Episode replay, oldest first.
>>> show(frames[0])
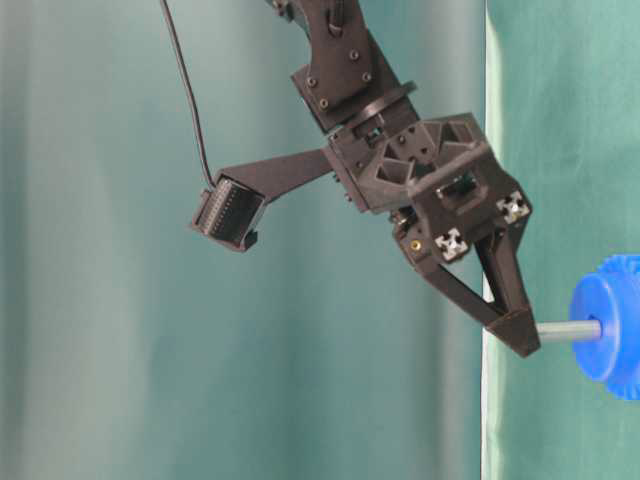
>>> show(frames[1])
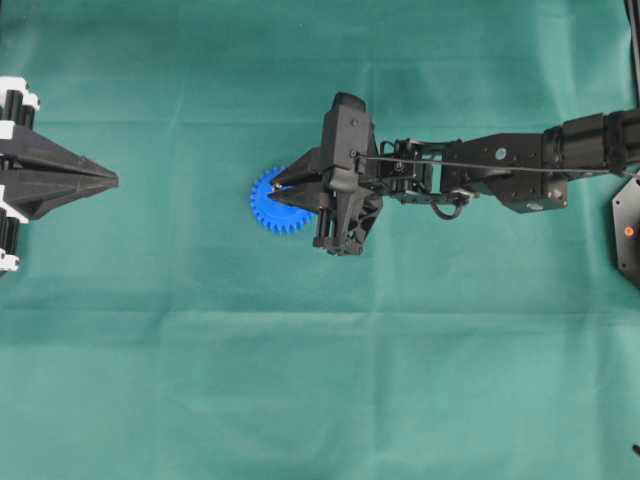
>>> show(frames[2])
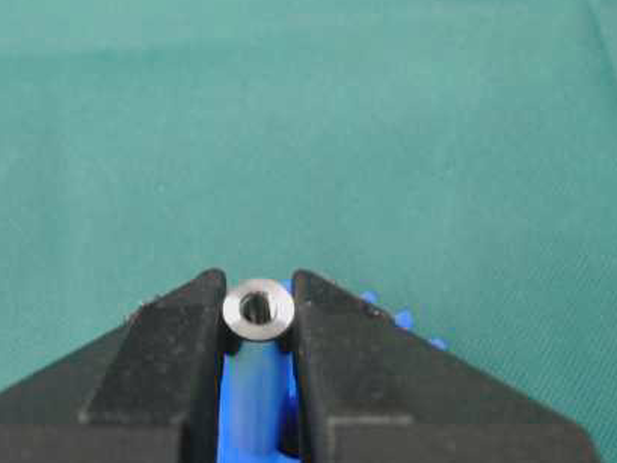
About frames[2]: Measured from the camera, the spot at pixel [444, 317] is 0.256 meters away.
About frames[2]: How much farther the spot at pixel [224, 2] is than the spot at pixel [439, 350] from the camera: 0.190 meters.
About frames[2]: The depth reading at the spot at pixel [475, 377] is 0.108 meters.
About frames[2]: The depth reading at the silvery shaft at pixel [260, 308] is 0.143 meters.
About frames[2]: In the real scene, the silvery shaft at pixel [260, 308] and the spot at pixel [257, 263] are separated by 0.121 meters, point to point.
